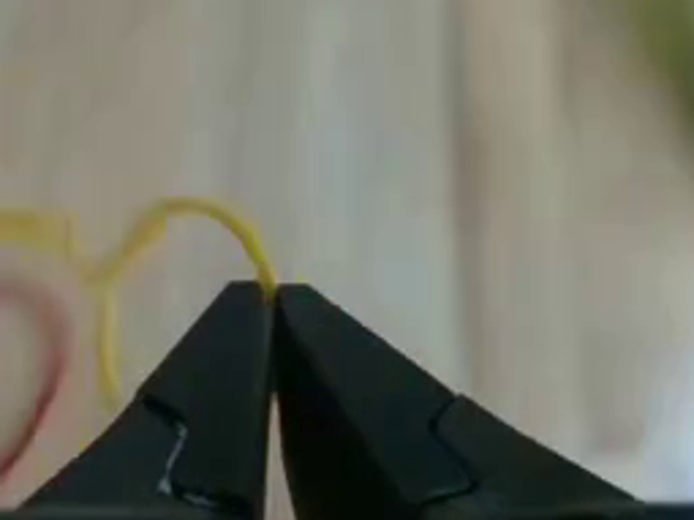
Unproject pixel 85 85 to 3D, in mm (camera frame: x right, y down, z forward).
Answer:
(-69, -46, 225)

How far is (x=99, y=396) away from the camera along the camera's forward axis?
0.690ft

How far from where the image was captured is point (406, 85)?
275 mm

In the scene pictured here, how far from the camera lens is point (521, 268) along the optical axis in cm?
27.9

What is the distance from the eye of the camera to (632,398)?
0.942ft

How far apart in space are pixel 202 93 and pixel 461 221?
3.40 inches

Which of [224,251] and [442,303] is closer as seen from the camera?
[224,251]

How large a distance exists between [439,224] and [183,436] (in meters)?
0.206

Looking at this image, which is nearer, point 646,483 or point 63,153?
point 63,153

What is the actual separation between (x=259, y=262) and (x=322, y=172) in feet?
0.112

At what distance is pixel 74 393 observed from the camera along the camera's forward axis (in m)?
0.207

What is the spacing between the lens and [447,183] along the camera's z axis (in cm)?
27.3

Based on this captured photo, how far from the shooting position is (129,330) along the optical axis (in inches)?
8.54

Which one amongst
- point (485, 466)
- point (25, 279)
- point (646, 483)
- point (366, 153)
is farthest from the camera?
point (646, 483)

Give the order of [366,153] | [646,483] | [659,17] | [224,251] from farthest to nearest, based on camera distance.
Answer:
[659,17]
[646,483]
[366,153]
[224,251]

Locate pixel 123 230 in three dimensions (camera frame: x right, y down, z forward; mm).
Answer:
(-57, -8, 222)

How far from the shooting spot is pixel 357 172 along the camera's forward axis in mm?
259

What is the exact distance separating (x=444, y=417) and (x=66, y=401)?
5.95 inches

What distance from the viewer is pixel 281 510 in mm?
226

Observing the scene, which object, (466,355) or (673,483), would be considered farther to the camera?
(673,483)

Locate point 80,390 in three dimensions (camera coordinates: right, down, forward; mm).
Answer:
(-64, 31, 208)

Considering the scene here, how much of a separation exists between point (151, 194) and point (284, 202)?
0.038m

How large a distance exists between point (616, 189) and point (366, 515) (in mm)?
248
